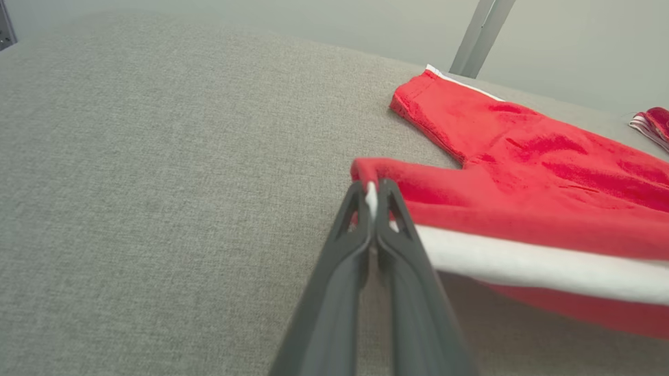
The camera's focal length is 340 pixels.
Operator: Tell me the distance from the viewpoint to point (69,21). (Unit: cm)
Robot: 36.0 cm
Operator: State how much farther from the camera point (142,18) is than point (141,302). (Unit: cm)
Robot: 22.1 cm
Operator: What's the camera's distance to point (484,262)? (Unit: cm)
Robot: 10.2 cm
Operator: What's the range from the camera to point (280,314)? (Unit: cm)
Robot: 17.1 cm
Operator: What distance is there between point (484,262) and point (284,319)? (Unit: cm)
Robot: 10.7 cm
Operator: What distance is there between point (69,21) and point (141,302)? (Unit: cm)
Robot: 36.4 cm
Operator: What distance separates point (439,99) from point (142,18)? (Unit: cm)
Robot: 34.9 cm
